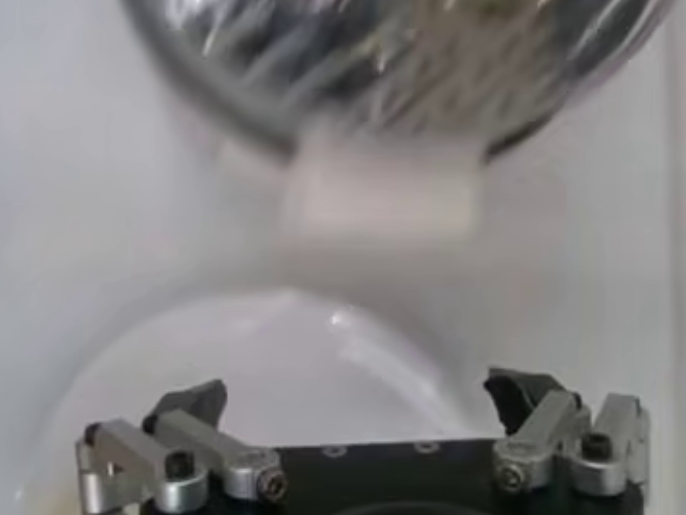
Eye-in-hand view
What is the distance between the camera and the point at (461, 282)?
Estimated at 49.2 cm.
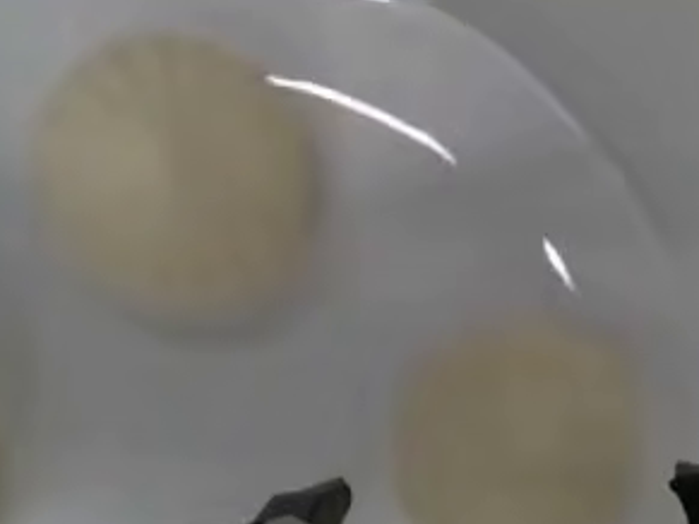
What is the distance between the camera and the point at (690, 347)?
Estimated at 25.3 cm.
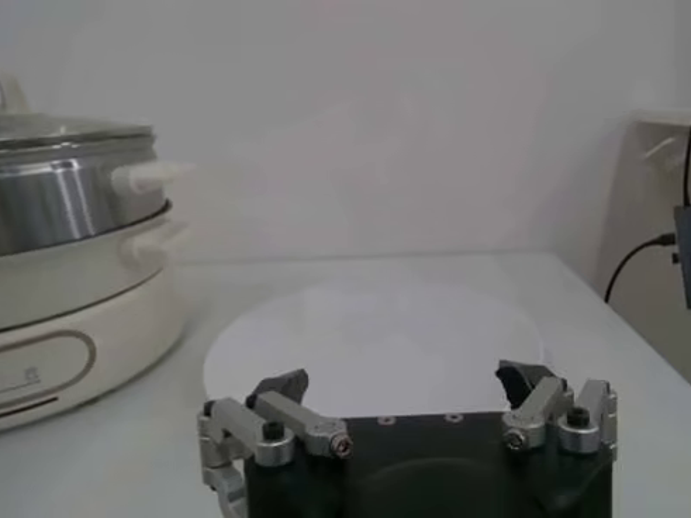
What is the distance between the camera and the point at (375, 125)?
Estimated at 68.7 cm.
